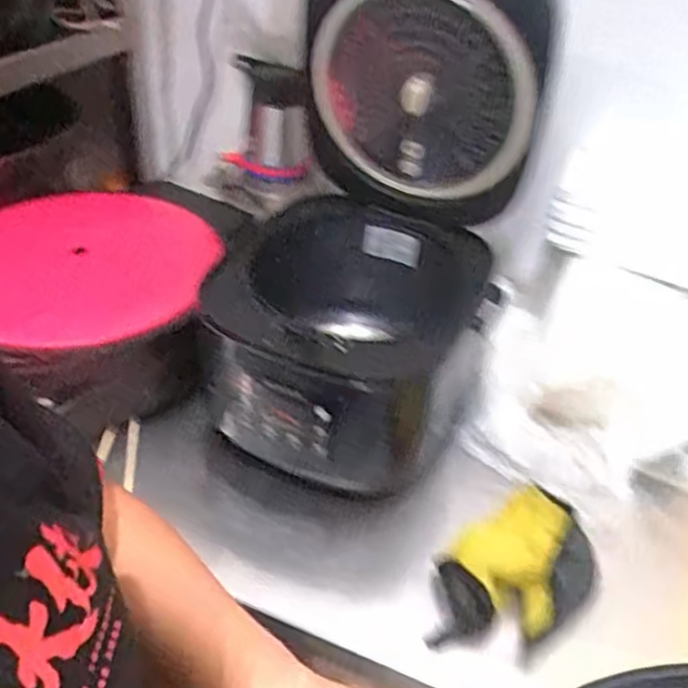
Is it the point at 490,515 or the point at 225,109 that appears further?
the point at 225,109

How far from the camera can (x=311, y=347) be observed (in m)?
0.58

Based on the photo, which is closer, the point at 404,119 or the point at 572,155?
the point at 404,119

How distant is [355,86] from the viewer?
68.9cm

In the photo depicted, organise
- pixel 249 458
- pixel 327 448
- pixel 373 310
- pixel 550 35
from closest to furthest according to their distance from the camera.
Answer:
pixel 550 35, pixel 327 448, pixel 249 458, pixel 373 310

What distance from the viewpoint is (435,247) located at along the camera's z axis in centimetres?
74.4

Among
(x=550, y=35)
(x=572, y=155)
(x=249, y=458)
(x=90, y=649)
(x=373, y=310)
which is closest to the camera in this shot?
(x=90, y=649)

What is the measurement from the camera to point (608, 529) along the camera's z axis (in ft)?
2.19

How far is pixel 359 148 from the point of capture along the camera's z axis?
73.6 cm

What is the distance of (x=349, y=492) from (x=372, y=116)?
0.38 meters

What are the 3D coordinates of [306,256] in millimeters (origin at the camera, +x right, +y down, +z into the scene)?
(-47, -109, 840)

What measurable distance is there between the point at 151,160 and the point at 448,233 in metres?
0.55

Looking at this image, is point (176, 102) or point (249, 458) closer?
point (249, 458)

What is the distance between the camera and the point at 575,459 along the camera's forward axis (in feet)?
2.26

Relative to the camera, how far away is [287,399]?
1.960 ft

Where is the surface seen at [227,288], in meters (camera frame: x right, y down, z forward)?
(-0.107, -0.052, 0.623)

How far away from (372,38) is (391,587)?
0.51 metres

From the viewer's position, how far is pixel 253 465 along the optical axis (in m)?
0.69

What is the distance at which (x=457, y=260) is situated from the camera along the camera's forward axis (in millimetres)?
742

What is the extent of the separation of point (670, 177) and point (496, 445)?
51.1 centimetres

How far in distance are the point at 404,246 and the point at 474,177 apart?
11.2 centimetres

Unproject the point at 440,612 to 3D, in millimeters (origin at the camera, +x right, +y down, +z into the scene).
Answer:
(86, 239, 613)

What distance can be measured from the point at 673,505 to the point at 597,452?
108 mm
